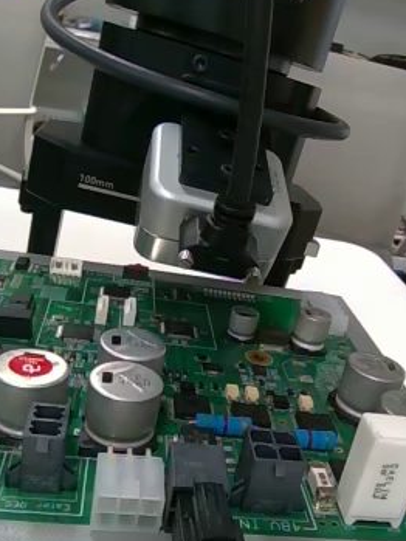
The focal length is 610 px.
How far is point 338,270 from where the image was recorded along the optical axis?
806 millimetres

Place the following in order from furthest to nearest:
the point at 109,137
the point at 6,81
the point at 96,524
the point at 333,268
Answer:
the point at 6,81 → the point at 333,268 → the point at 109,137 → the point at 96,524

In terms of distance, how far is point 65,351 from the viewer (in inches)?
7.03

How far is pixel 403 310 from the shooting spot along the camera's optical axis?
703 millimetres

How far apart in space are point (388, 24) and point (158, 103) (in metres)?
2.974

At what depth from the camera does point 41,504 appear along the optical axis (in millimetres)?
119

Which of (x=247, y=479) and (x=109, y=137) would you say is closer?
(x=247, y=479)

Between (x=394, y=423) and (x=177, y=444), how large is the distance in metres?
0.046

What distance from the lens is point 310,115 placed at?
0.230m

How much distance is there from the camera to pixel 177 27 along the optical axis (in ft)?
0.678

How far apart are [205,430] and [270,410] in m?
0.028

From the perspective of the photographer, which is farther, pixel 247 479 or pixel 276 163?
pixel 276 163

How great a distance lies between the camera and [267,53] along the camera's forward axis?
0.132 meters

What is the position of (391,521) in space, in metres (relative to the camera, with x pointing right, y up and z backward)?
(0.042, -0.056, -0.127)

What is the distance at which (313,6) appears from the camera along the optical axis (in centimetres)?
21.3

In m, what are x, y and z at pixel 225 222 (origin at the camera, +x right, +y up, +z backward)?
(0.005, 0.011, -0.144)

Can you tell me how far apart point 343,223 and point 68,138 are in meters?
1.624

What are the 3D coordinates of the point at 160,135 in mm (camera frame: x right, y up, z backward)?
(-12, 37, -176)

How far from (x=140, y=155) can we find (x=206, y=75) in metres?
0.038

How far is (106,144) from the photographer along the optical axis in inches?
8.88

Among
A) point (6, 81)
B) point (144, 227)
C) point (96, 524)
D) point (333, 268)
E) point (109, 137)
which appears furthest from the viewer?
point (6, 81)

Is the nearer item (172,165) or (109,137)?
(172,165)

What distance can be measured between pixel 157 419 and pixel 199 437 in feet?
0.037
